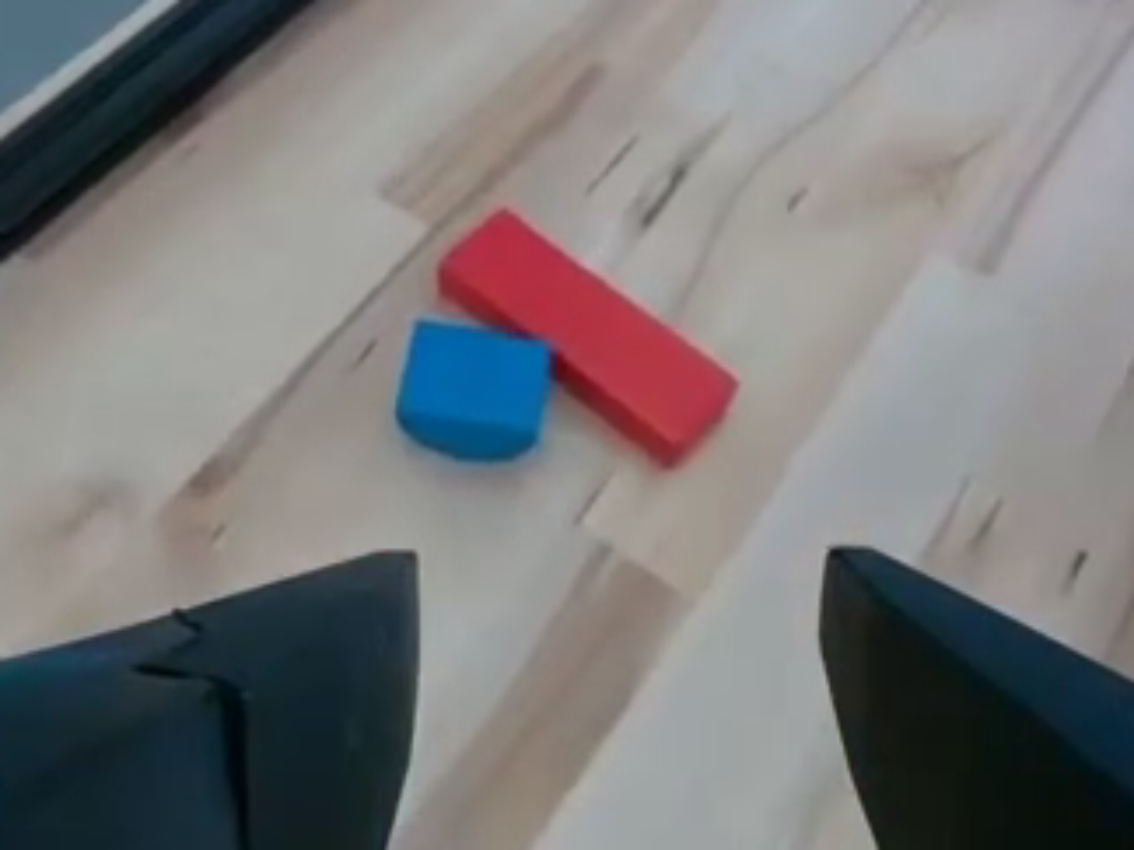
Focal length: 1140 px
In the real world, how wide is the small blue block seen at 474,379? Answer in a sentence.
A grasp on the small blue block seen at 474,379 requires a jaw opening of about 0.038 m.

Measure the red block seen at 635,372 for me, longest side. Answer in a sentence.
From one end to the other, the red block seen at 635,372 is roughly 0.092 m.

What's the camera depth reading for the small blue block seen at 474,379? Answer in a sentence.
Along the camera's viewing axis, the small blue block seen at 474,379 is 0.309 m out.

